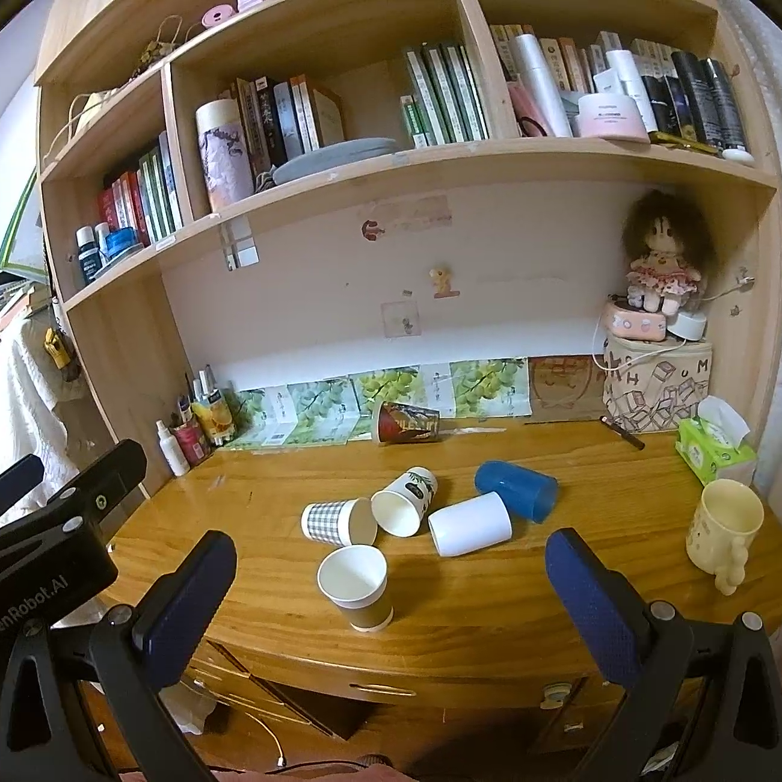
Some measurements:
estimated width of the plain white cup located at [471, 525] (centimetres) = 6.0
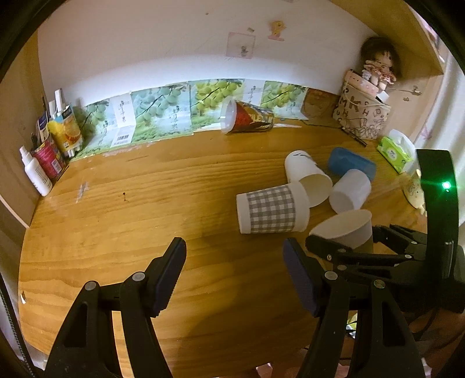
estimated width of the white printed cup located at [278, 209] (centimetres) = 5.6
